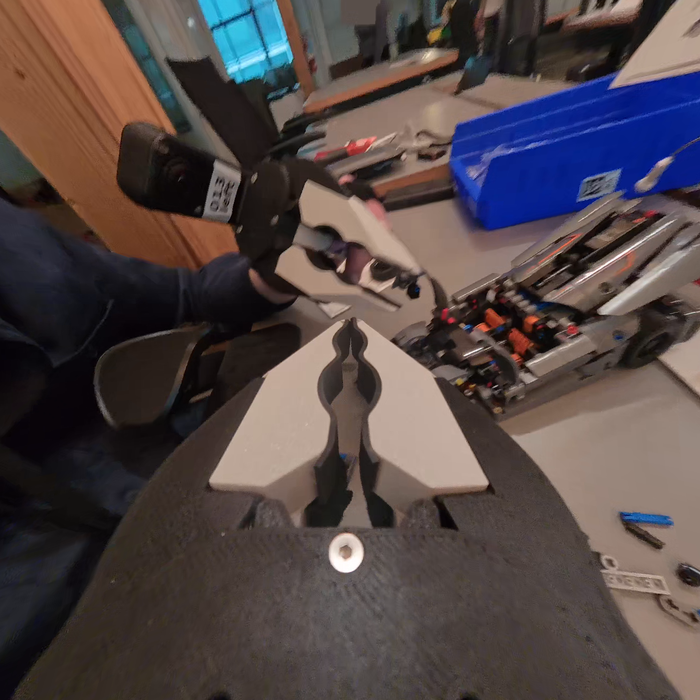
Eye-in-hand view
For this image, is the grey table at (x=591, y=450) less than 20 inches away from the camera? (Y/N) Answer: Y
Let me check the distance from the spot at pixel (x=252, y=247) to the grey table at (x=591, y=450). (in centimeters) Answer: 29.4 centimeters
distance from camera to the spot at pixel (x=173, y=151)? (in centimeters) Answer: 16.8 centimeters
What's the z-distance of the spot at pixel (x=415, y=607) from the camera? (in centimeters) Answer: 4.3 centimeters
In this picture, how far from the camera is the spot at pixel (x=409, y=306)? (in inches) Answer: 14.6 inches
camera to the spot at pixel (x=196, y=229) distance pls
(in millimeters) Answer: 579 millimeters
